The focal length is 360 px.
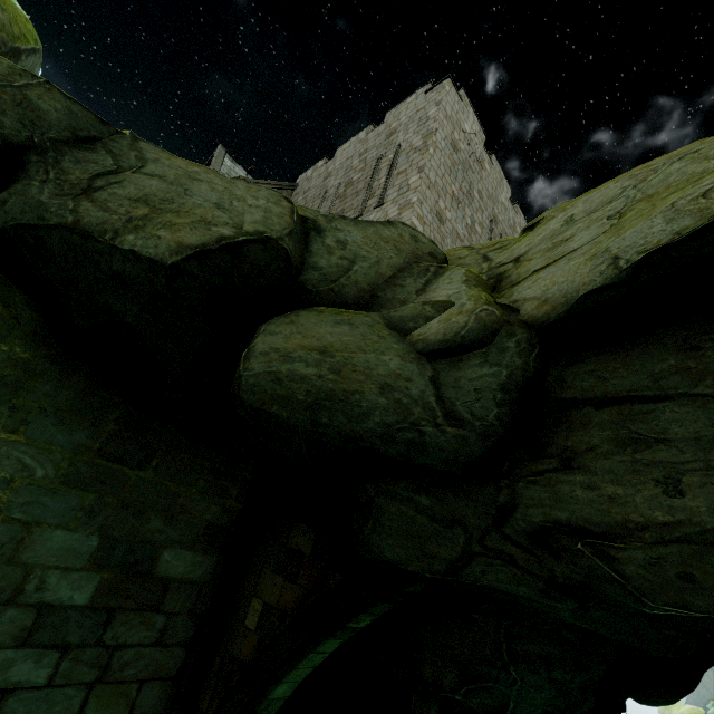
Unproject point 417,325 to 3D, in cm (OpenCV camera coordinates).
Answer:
(78, -41, 455)

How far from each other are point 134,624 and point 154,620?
11.1 inches

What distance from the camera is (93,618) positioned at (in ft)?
16.0

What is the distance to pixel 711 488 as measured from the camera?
2988mm

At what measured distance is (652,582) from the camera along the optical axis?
3.08m

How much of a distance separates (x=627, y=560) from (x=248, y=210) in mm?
5452

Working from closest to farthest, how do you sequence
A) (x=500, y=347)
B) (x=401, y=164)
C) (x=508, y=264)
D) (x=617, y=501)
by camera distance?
1. (x=617, y=501)
2. (x=500, y=347)
3. (x=508, y=264)
4. (x=401, y=164)

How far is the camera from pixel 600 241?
374 centimetres

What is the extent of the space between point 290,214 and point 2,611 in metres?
6.00

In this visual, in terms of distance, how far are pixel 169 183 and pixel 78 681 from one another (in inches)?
258

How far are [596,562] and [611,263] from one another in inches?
109

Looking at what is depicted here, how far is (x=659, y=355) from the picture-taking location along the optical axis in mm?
3475

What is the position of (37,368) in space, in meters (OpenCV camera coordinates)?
(-4.27, 0.16, 4.77)

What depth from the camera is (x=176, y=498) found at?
584 centimetres

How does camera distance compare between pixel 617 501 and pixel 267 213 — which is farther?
pixel 267 213

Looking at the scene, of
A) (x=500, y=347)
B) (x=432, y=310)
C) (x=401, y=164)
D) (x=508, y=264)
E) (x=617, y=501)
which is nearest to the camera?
(x=617, y=501)

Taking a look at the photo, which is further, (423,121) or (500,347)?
(423,121)

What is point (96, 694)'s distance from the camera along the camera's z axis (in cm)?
481

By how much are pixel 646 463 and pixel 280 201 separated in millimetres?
5049

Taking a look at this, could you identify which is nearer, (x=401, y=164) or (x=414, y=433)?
(x=414, y=433)

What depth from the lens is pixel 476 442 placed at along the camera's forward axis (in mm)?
3902

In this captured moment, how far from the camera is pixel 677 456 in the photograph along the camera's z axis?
3203mm

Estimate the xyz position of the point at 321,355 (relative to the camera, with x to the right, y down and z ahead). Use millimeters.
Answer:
(-403, -19, 4094)
